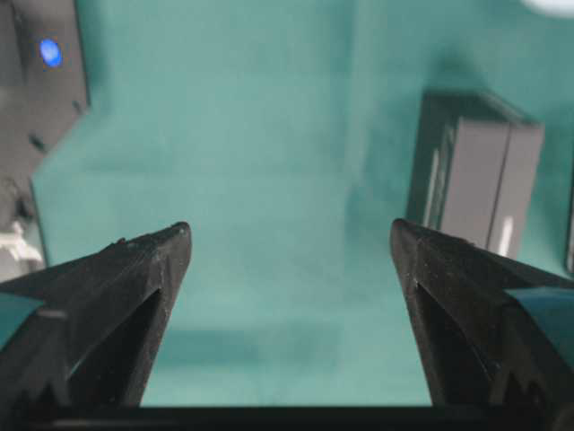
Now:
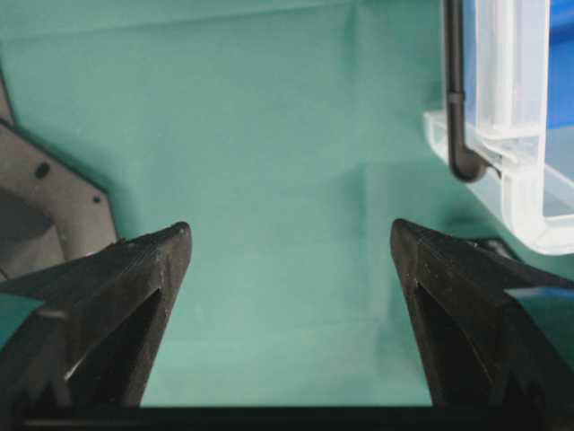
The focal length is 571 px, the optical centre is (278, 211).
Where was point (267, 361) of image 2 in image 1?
[230, 209]
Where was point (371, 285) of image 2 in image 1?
[349, 133]
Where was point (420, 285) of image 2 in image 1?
on the gripper
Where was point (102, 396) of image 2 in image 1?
on the gripper
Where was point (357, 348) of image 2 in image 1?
[326, 206]
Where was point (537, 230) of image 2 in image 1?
out of view
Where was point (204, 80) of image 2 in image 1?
out of view
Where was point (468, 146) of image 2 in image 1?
out of view
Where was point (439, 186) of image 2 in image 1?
[434, 27]
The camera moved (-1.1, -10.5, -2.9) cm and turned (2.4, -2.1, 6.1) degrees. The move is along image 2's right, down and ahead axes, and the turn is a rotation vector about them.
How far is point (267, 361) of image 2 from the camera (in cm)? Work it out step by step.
In image 1: (230, 209)
Lens distortion: small
With the camera's turn undone = (230, 209) rotated by (-2.4, 2.1, -6.1) degrees = (252, 237)
Shift in y = 237 - 361 = -124 px
Pixels from centre = 237 - 211 = 26 px
Depth = (focal length * move down - pixels from centre * move ahead) / shift = (571 * (-10.5) - 26 * (-2.9)) / (-124) = (-5995.5 - (-75.4)) / (-124) = -5920.1 / (-124) = 47.7 cm
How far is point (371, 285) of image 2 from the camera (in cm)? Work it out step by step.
In image 1: (349, 133)
Lens distortion: small
With the camera's turn undone = (349, 133) rotated by (-2.4, 2.1, -6.1) degrees = (362, 149)
Shift in y = 149 - 285 = -136 px
Pixels from centre = 149 - 211 = -62 px
Depth = (focal length * move down - pixels from centre * move ahead) / shift = (571 * (-10.5) - (-62) * (-2.9)) / (-136) = (-5995.5 - 179.8) / (-136) = -6175.3 / (-136) = 45.4 cm
